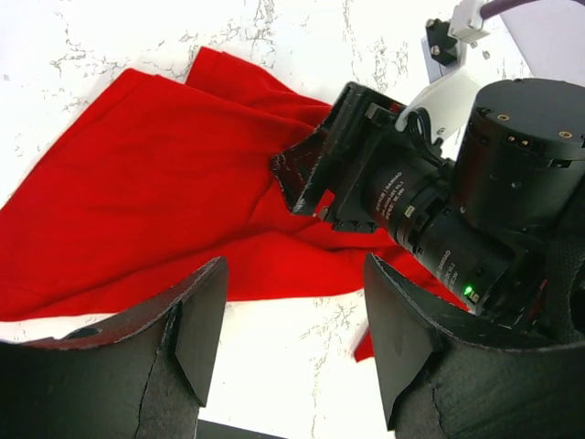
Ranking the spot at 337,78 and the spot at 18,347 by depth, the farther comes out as the spot at 337,78.
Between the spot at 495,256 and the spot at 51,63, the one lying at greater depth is the spot at 51,63.
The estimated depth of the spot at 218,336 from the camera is 13.2 centimetres.
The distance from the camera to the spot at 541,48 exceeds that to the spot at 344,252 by 26.0 centimetres.
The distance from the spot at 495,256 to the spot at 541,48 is 64.5 centimetres.
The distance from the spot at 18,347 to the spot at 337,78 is 39.6 centimetres.
